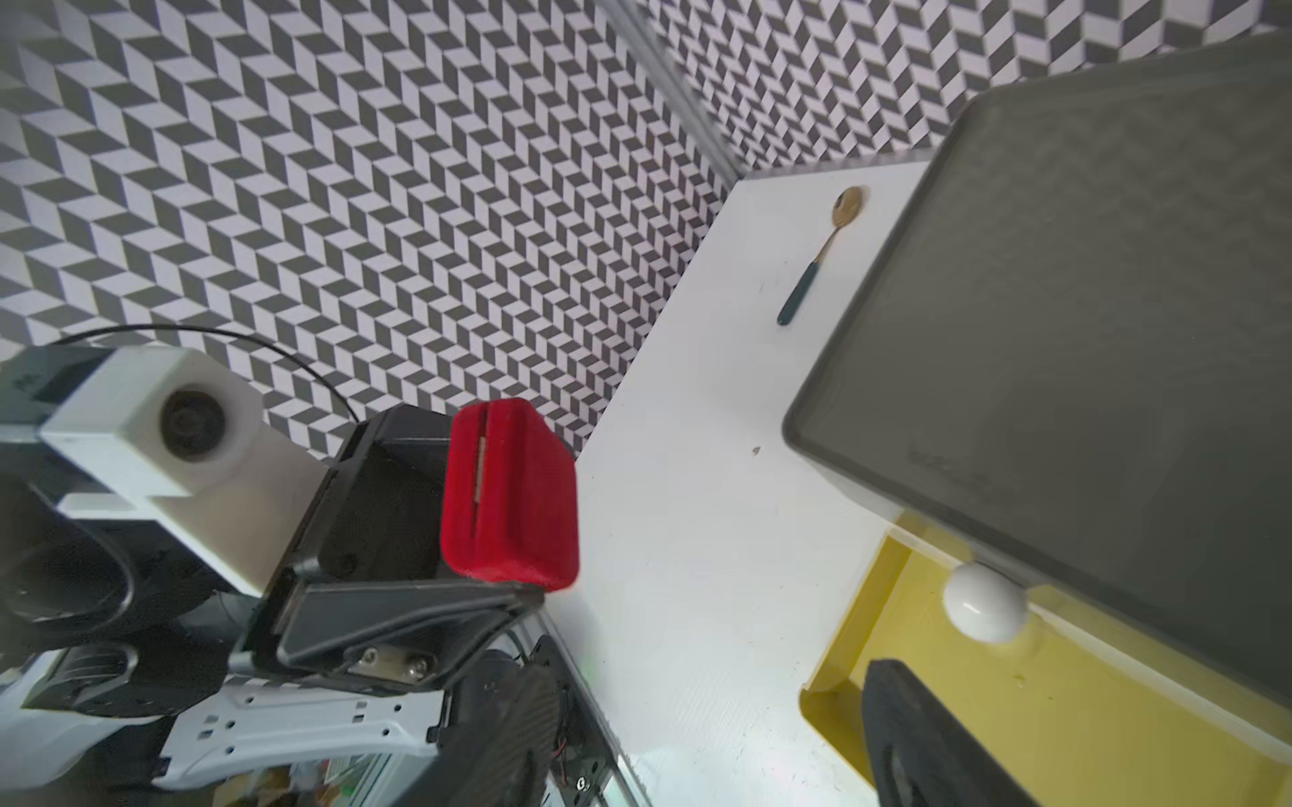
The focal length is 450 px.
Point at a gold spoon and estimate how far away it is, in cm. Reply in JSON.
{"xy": [850, 200], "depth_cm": 55.6}
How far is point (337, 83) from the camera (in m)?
0.49
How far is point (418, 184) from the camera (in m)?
0.56
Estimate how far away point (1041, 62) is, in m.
0.39
